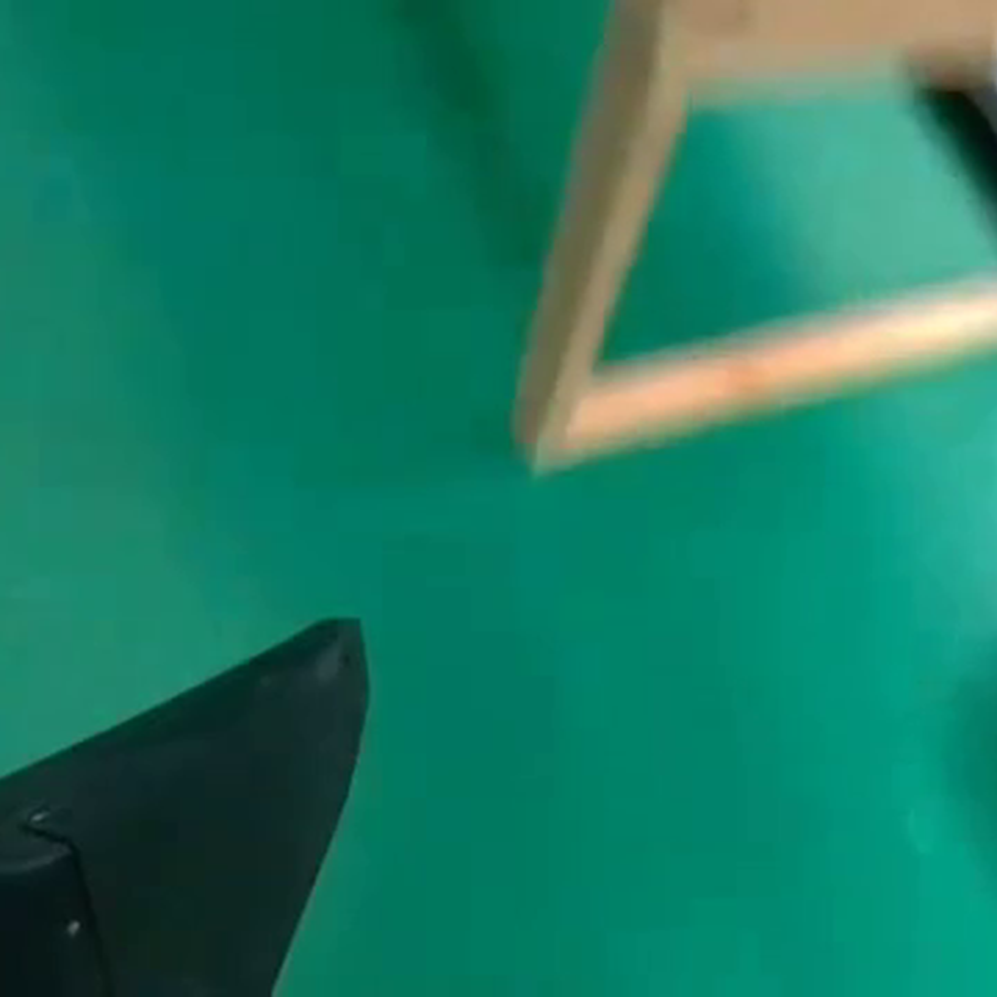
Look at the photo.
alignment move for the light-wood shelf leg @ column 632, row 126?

1 cm to the left; 6 cm up

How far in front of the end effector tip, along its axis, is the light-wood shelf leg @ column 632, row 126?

8 cm

